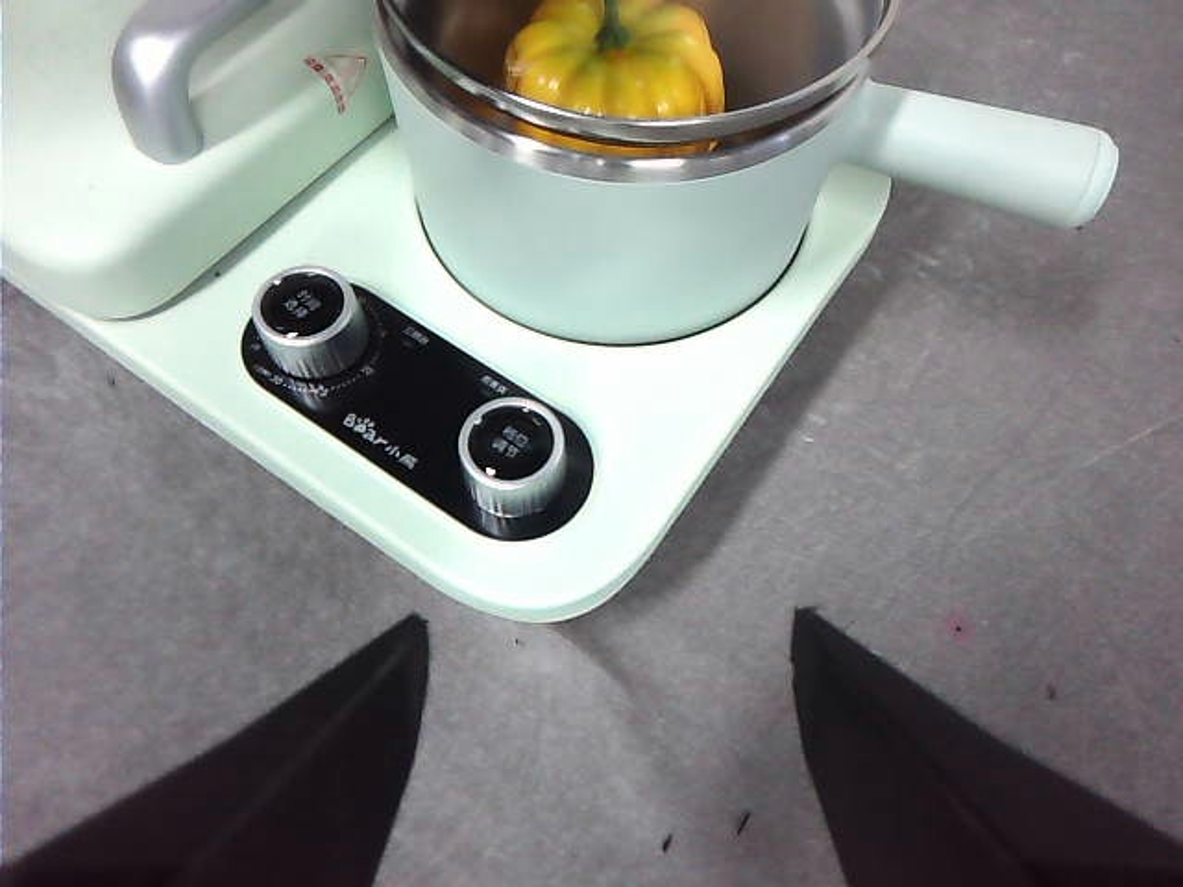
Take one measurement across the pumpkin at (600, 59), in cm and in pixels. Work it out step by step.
Real span ≈ 7.6 cm
Edges: (505, 59), (718, 59)
Span in pixels = 718 − 505 = 213 px
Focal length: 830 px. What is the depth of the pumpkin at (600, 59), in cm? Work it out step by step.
Depth = focal length × real span ÷ span in pixels = 830 × 7.6 ÷ 213 = 29.6 cm
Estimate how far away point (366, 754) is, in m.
0.098
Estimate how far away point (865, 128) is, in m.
0.268
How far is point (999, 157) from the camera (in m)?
0.263
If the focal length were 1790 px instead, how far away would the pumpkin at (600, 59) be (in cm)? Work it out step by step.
Depth = focal length × real span ÷ span in pixels = 1790 × 7.6 ÷ 213 = 63.9 cm
